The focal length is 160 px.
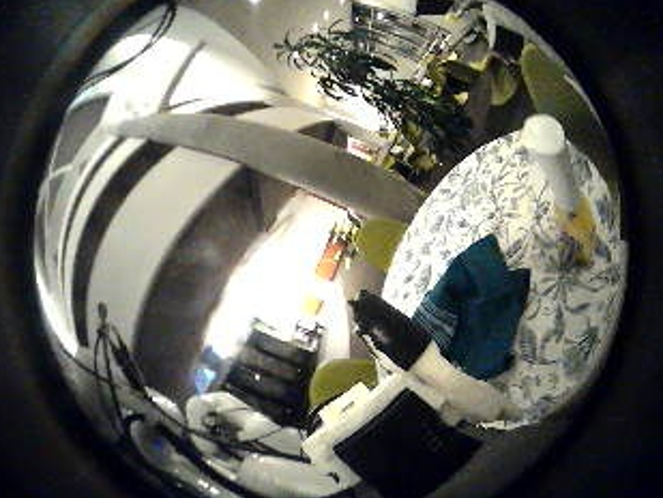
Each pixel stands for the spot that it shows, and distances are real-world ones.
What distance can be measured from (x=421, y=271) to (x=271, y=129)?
2029 millimetres

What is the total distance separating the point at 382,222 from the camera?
1.56m

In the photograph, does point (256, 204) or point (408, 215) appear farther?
point (256, 204)

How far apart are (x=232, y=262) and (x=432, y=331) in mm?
2836

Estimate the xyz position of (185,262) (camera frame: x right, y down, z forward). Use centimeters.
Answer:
(-156.5, 15.8, 138.5)

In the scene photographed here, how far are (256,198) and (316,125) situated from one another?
2.12 m

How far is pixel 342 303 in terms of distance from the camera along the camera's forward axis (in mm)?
3546

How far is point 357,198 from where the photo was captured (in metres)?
1.74

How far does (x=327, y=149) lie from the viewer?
1.60 m

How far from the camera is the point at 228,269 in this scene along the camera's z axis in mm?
2396

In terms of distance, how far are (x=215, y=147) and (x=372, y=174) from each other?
6.639ft

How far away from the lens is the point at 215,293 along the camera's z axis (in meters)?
2.23

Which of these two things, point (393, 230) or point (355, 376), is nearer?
point (355, 376)

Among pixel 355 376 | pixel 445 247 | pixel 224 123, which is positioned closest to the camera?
pixel 445 247

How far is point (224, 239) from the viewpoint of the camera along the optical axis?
78.42 inches

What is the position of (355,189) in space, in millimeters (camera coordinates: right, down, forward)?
(257, -642, 1714)

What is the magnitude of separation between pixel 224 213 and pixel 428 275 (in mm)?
2148

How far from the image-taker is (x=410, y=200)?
5.547ft

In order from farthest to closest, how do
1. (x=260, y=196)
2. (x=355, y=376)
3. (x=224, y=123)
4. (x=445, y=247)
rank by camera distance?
(x=260, y=196) > (x=224, y=123) > (x=355, y=376) > (x=445, y=247)

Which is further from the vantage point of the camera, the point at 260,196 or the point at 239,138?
the point at 260,196

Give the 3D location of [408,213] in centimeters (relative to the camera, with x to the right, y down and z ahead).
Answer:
(87.8, -40.0, 173.7)

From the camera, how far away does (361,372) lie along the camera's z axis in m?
0.93

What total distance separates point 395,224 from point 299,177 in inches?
45.21
